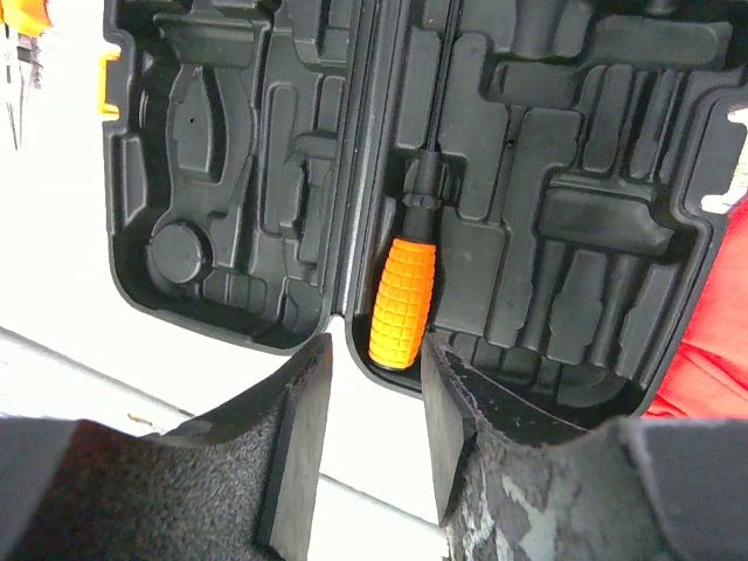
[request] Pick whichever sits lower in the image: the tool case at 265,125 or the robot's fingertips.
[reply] the robot's fingertips
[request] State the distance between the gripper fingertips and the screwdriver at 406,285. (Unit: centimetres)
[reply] 6.8 centimeters
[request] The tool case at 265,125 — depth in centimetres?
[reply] 24.7 centimeters
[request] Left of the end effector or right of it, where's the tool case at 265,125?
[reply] left
